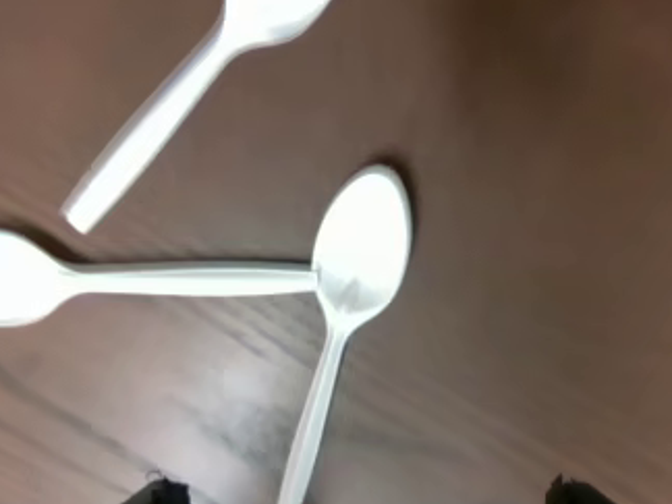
Query: Is the separation between pixel (469, 370) and the camera under 0.2 meters? Return a boolean.
Result: False
Query: Give me the range from the camera to pixel (525, 146). Answer in m. Answer in a sentence.
Result: I'd say 0.268 meters.
Query: Pixel (575, 212) is how far from pixel (449, 148)? Answer in m. Tell me briefly.
Result: Around 0.058 meters.
Query: Report the depth value at pixel (575, 212). Answer in m. Tell me briefly.
Result: Roughly 0.270 meters.
Query: Camera distance of pixel (449, 148)? Answer in m. Tell me briefly.
Result: Maybe 0.270 meters.
Query: How far is pixel (440, 225) away from pixel (558, 218)? Answer in m. Tell me briefly.
Result: Estimated: 0.048 meters.
Query: What depth does the camera see pixel (558, 218) at? Answer in m. Tell me briefly.
Result: Around 0.271 meters.
Query: From this vantage point, how far off is pixel (440, 225)? Answer in m. Tell me briefly.
Result: Maybe 0.275 meters.
